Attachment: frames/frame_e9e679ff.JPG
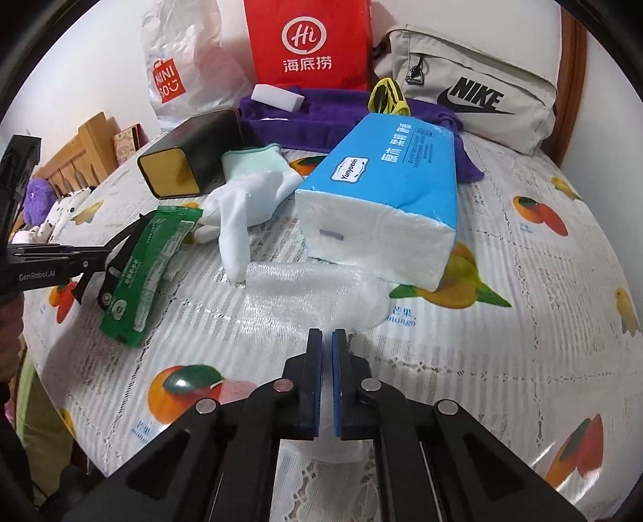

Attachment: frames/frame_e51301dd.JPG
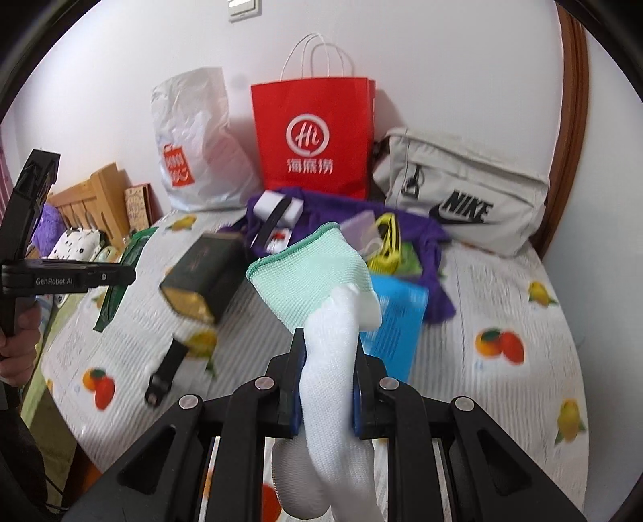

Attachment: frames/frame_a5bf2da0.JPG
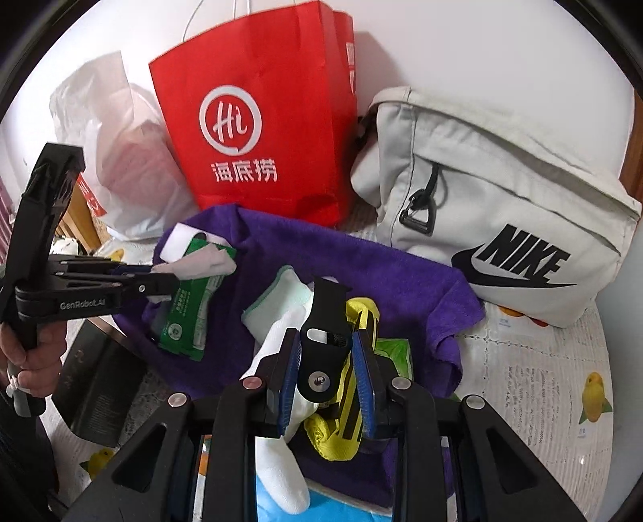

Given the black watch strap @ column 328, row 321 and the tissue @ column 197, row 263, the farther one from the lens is the tissue.
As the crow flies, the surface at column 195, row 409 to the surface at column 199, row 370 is 6.0 inches.
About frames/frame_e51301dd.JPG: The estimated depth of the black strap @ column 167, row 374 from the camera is 8.7 inches.
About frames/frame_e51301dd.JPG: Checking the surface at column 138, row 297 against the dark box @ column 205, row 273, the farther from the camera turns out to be the surface at column 138, row 297.
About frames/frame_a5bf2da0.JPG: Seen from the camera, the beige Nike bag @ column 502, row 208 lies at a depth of 6.3 inches.
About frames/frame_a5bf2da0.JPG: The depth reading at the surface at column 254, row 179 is 10.6 inches.
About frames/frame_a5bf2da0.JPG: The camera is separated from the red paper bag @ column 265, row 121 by 8.3 inches.
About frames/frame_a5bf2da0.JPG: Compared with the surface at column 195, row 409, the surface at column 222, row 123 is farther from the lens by 6.0 inches.
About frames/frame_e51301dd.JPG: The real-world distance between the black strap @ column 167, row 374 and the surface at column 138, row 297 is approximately 7.4 inches.
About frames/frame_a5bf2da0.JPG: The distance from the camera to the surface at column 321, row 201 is 10.7 inches.
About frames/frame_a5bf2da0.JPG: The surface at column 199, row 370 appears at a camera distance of 7.6 inches.
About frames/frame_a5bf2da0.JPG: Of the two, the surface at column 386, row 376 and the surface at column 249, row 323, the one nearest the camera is the surface at column 386, row 376.
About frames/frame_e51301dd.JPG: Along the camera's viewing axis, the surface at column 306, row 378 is 3.2 inches out.
